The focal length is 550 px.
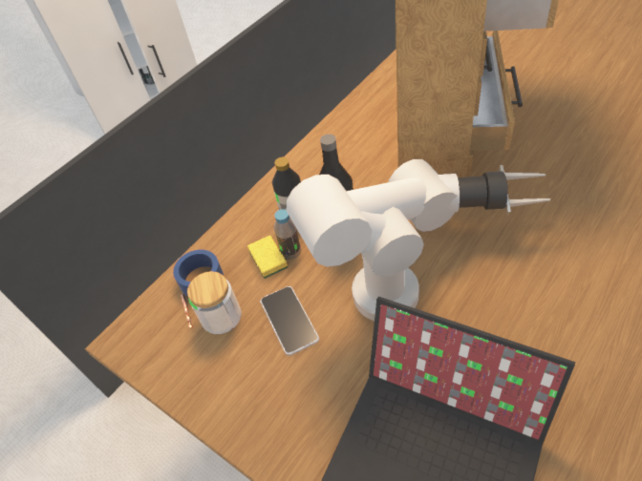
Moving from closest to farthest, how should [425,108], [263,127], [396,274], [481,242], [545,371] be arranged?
[545,371] < [396,274] < [425,108] < [481,242] < [263,127]

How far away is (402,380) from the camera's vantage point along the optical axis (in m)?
1.00

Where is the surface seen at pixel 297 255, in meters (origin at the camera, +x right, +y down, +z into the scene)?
(-0.053, 0.034, 1.253)

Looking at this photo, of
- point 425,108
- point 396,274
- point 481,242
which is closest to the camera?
point 396,274

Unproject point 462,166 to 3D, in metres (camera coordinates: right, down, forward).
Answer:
(0.325, -0.170, 1.260)

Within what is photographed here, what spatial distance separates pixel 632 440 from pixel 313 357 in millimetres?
575

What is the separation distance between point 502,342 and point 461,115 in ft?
1.69

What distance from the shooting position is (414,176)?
112.4 centimetres

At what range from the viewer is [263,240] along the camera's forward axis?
126.9 cm

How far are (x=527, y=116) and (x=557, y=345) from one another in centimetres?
68.8

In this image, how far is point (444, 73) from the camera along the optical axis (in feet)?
3.54

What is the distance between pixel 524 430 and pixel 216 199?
1254 mm

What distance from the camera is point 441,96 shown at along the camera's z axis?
1120 millimetres

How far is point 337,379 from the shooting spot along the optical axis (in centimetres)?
105.4

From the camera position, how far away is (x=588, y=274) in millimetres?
1135

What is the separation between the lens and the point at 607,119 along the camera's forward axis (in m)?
1.42

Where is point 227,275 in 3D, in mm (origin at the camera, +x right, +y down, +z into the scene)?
(-210, 79, 1247)

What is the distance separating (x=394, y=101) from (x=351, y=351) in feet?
2.63

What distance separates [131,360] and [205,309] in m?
0.21

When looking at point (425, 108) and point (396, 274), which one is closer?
point (396, 274)

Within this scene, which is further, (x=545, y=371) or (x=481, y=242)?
(x=481, y=242)

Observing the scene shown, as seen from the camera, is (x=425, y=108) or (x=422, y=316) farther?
(x=425, y=108)

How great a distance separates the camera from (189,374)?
43.27 inches
